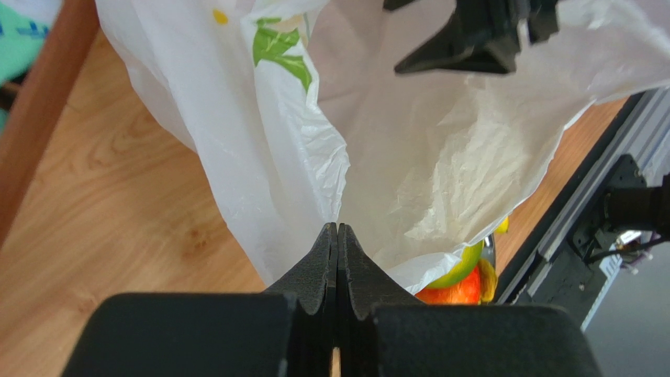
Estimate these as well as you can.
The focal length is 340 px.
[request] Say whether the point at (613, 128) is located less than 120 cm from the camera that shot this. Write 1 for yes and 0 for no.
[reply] 1
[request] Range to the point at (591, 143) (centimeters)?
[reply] Around 51.2 cm.
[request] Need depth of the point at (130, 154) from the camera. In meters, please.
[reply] Looks like 0.276 m.
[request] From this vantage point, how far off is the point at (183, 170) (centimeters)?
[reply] 29.0 cm, roughly.
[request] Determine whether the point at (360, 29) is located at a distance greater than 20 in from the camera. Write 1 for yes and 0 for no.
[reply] 0
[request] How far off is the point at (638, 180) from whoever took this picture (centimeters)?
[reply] Maybe 53.6 cm.
